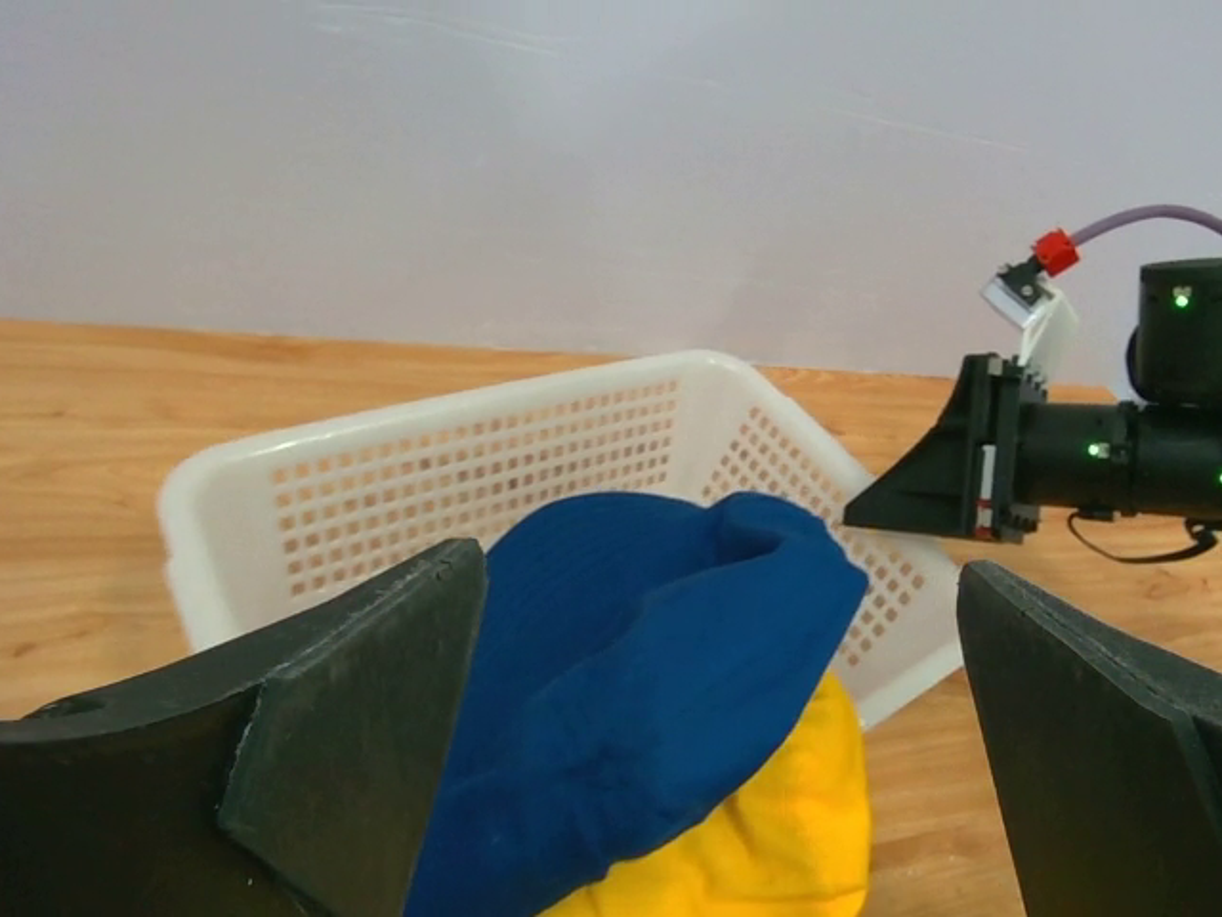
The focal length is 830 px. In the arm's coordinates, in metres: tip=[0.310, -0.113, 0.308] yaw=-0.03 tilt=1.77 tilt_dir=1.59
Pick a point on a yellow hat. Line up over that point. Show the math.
Yellow hat: pixel (772, 858)
Spot straight below the gripper: (621, 826)
Error right in the image ~ 0.059 m
Error up in the image ~ 0.028 m (as if seen from straight overhead; perspective puts the point's pixel below the landing spot)
Image right, in the arm's axes = (cos(yaw), sin(yaw)) = (cos(-0.03), sin(-0.03)) = (1.000, -0.030)
Image up, in the arm's axes = (-sin(yaw), cos(yaw)) = (0.030, 1.000)
Move = error right * image right + error up * image up = 0.059 * (1.000, -0.030) + 0.028 * (0.030, 1.000) = (0.060, 0.026) m
Goal = tip + move = (0.310, -0.113) + (0.060, 0.026) = (0.370, -0.087) m
Distance to move = sqrt(0.060**2 + 0.026**2) = 0.065 m
Lined up to begin with (within 0.02 m)? 0.065 >= 0.02, so no
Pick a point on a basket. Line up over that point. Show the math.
Basket: pixel (300, 507)
Spot straight below the gripper: (621, 826)
Error right in the image ~ -0.152 m
Error up in the image ~ 0.176 m
Image right, in the arm's axes = (cos(yaw), sin(yaw)) = (cos(-0.03), sin(-0.03)) = (1.000, -0.030)
Image up, in the arm's axes = (-sin(yaw), cos(yaw)) = (0.030, 1.000)
Move = error right * image right + error up * image up = -0.152 * (1.000, -0.030) + 0.176 * (0.030, 1.000) = (-0.147, 0.181) m
Goal = tip + move = (0.310, -0.113) + (-0.147, 0.181) = (0.163, 0.068) m
Distance to move = sqrt((-0.147)**2 + 0.181**2) = 0.233 m
Lined up to begin with (within 0.02 m)? 0.233 >= 0.02, so no
